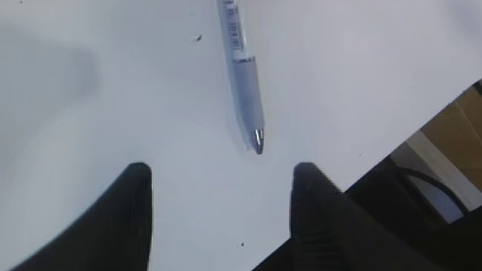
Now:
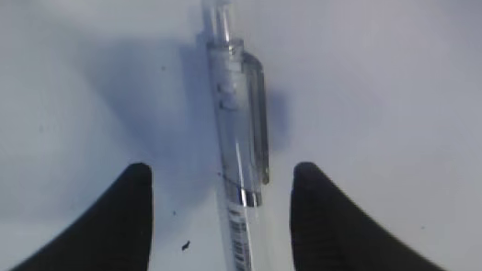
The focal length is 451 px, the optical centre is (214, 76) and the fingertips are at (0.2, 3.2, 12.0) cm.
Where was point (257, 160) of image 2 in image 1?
out of view
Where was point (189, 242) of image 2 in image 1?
[201, 36]
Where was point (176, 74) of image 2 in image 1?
out of view
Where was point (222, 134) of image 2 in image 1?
out of view
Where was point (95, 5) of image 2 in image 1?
out of view
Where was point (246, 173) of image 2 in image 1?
out of view
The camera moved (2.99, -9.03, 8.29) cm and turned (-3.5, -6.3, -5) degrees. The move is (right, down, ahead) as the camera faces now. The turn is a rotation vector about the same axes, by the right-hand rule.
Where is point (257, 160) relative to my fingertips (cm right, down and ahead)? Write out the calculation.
In image 1: out of view, so can't triangulate
Depth by eye ≈ 13.4 cm
Right of the camera = (x - centre x) · depth / focal length = (257 - 214) · 13.4 / 451 = 1.3 cm
Down from the camera = (y - centre y) · depth / focal length = (160 - 76) · 13.4 / 451 = 2.5 cm
Offset = (right, down, depth) - fingertips = (1.3, 2.5, 13.4) - (0.2, 3.2, 12.0) = (1.1, -0.7, 1.4) cm
Would closing now pinch that exact spot? no
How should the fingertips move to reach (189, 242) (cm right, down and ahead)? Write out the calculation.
In image 1: (201, 36)
Lens distortion: small
With the camera's turn undone = (201, 36) rotated by (3.5, 6.3, 5) degrees = (256, 9)
Disparity in y = 9 - 242 = -233 px
Pixels from centre = 9 - 76 = -67 px
Depth = (focal length · move down - pixels from centre · move ahead) / disparity = (451 · (-9.03) - (-67) · 8.29) / (-233) = (-4072.53 - (-555.43)) / (-233) = -3517.1 / (-233) = 15.1 cm
Right of the camera = (x - centre x) · depth / focal length = (189 - 214) · 15.1 / 451 = -0.8 cm
Down from the camera = (y - centre y) · depth / focal length = (242 - 76) · 15.1 / 451 = 5.6 cm
Offset = (right, down, depth) - fingertips = (-0.8, 5.6, 15.1) - (0.2, 3.2, 12.0) = (-1.0, 2.4, 3.1) cm
Would closing now pinch that exact spot? no
